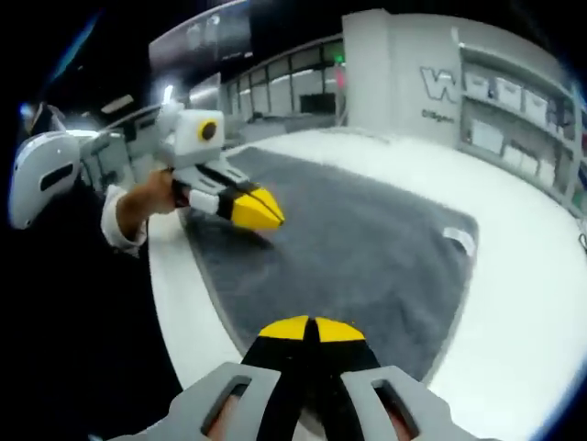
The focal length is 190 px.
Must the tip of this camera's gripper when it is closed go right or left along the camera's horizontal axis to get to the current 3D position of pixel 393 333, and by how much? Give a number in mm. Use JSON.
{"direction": "right", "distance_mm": 59}

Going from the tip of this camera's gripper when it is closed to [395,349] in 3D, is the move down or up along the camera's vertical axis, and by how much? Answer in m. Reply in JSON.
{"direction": "down", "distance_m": 0.036}

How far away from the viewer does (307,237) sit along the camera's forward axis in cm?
23.4

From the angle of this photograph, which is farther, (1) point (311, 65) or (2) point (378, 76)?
(1) point (311, 65)

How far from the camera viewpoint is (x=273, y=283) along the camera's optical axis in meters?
0.18

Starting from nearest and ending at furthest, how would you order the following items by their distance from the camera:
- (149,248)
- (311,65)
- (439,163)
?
1. (149,248)
2. (439,163)
3. (311,65)

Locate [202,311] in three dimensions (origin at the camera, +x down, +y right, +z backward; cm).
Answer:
(7.8, -9.7, -15.2)

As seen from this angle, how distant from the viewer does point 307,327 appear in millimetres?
102

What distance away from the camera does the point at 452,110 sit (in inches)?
62.24

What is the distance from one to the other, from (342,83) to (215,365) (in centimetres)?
313.5

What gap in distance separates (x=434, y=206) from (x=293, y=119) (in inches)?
93.86

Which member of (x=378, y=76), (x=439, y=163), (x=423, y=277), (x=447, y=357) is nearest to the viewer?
(x=447, y=357)

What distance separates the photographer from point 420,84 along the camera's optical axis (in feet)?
5.54

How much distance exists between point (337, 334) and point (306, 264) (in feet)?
0.38

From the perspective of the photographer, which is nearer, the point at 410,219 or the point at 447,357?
the point at 447,357

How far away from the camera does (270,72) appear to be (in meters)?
3.86

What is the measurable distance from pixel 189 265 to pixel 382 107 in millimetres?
2848

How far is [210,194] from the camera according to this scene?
0.17 m

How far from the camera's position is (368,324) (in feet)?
0.45

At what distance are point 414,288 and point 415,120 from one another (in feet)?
9.21

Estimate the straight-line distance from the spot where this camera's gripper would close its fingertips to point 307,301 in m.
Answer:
0.04

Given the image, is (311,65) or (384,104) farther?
(311,65)

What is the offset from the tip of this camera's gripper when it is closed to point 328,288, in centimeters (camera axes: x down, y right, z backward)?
(0.0, 1.0, -4.3)

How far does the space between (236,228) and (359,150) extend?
51.1 centimetres

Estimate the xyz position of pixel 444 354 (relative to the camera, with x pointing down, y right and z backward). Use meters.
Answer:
(0.099, 0.109, -0.099)

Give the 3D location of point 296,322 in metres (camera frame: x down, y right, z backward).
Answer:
(0.053, -0.005, -0.101)

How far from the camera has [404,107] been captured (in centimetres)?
205.3
